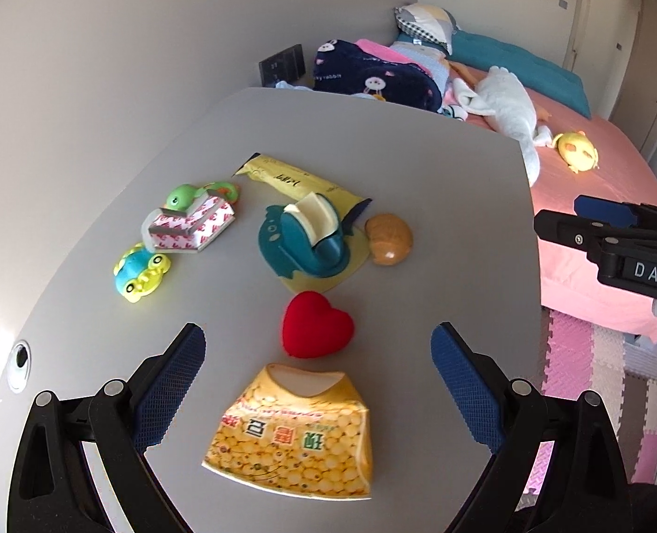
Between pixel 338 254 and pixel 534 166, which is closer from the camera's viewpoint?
pixel 338 254

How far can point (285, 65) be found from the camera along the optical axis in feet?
1.722

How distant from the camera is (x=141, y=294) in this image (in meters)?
0.196

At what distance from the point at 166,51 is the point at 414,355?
46.5 centimetres

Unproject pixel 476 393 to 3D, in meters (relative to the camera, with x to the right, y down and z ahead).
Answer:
(0.045, 0.039, 0.073)

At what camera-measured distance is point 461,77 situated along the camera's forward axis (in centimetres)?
118.6

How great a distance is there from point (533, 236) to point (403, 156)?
0.177 meters

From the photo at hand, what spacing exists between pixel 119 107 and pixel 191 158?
0.423ft

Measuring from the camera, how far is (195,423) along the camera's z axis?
166mm

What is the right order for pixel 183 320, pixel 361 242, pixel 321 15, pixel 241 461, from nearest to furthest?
1. pixel 241 461
2. pixel 183 320
3. pixel 361 242
4. pixel 321 15

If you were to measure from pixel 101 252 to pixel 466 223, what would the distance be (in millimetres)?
392

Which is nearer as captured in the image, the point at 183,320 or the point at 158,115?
the point at 183,320

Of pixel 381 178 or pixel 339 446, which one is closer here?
pixel 339 446

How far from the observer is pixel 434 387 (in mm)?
180

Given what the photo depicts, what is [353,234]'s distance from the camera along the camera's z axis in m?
0.253

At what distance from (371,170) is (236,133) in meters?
0.205

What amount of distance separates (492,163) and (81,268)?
520mm

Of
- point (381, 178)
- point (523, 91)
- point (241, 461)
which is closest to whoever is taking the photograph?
point (241, 461)

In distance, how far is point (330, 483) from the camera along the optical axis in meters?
0.131

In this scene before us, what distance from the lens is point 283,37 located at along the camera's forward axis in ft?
1.583

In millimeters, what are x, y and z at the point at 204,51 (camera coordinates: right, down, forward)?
(-193, -337, 330)

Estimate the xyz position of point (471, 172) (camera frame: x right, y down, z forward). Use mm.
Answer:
(173, -111, 304)

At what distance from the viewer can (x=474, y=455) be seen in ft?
0.488
